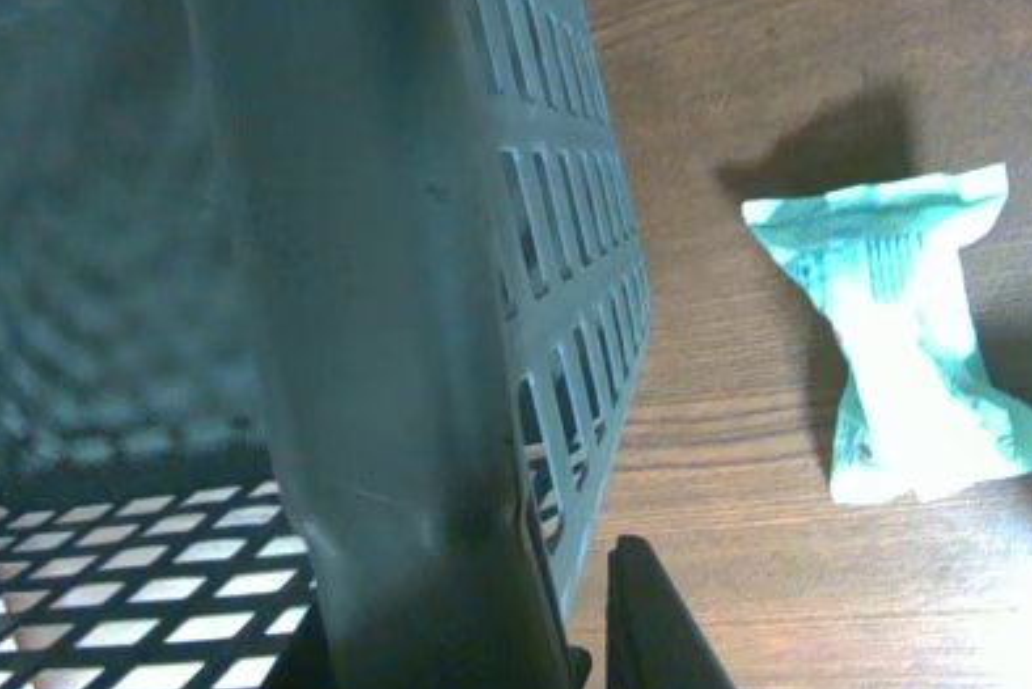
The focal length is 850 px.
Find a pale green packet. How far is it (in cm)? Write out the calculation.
Position in the image: (870, 242)
Edge pixels: (872, 186), (950, 493)
Span in the image = sqrt((950 - 872)^2 + (493 - 186)^2) = 317 px
Real span: about 10.9 cm
Distance = focal length * real span / span in the image = 850 * 10.9 / 317 = 29.2 cm
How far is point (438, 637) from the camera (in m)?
0.064
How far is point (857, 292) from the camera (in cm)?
27.3
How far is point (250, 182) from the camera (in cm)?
6.4
